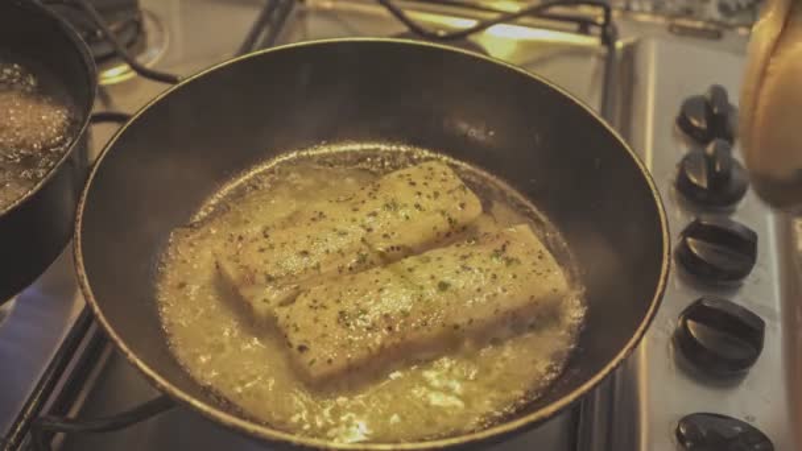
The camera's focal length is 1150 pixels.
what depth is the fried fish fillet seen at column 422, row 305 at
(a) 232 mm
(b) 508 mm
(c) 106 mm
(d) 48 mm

(b) 508 mm

